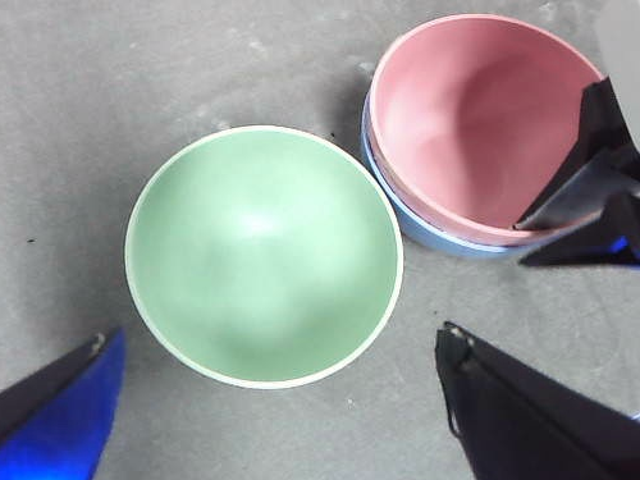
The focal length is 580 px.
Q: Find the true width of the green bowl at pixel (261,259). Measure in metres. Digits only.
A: 0.151
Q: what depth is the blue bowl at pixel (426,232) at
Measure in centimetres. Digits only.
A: 34.3
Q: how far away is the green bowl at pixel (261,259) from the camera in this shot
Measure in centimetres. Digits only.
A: 39.5
